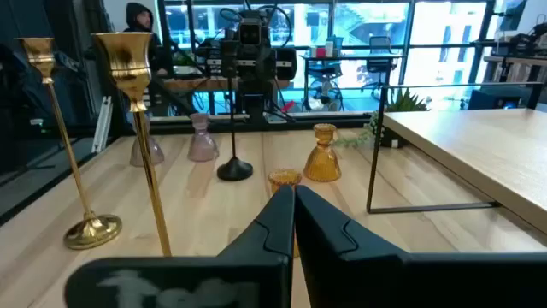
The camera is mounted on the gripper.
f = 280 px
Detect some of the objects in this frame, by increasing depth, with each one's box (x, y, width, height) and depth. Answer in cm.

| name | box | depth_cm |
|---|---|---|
| gold candlestick holder | [93, 33, 79, 224] | 15.3 |
| amber glass candle holder | [268, 169, 34, 89] | 31.8 |
| gold candlestick holder | [18, 38, 104, 212] | 35.0 |
| amber glass candle holder | [303, 124, 38, 58] | 49.4 |
| black candlestick holder | [217, 42, 36, 139] | 50.5 |
| purple glass vase | [130, 117, 34, 50] | 57.8 |
| purple glass vase | [188, 113, 31, 49] | 58.1 |
| green potted plant | [334, 89, 94, 59] | 58.2 |
| green potted plant | [173, 50, 24, 24] | 183.7 |
| office chair | [361, 36, 36, 62] | 428.2 |

